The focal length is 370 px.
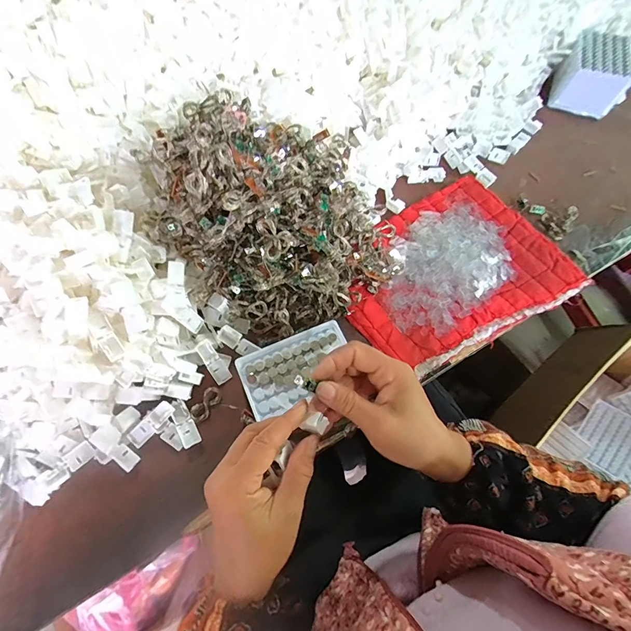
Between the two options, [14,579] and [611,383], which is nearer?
[14,579]

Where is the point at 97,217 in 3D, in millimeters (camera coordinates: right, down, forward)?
(-226, -101, 379)

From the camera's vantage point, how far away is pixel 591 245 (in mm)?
528

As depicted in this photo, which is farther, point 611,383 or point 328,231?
point 611,383

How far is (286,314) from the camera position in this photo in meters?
0.464

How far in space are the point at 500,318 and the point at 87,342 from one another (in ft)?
1.599

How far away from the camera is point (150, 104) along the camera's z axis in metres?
0.459

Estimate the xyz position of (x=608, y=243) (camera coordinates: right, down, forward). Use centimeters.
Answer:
(42.0, -10.3, 52.4)

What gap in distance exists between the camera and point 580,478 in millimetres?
328

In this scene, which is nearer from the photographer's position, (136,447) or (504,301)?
(136,447)

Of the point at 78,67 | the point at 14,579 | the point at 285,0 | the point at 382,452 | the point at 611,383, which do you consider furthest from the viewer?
the point at 611,383

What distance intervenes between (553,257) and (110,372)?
58.2cm

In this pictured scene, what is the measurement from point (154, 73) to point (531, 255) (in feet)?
1.783

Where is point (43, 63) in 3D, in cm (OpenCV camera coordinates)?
(-28.8, -26.7, 38.7)

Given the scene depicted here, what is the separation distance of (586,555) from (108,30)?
64.2 cm

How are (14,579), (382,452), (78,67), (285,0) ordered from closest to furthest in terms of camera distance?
(382,452) < (14,579) < (78,67) < (285,0)

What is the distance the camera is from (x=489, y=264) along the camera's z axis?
19.71 inches

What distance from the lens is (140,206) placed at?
442 millimetres

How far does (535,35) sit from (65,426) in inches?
36.60

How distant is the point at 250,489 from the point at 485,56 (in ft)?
2.376

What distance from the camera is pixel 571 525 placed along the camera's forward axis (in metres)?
0.308

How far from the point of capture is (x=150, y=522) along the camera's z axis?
0.383 meters

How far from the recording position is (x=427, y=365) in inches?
17.64
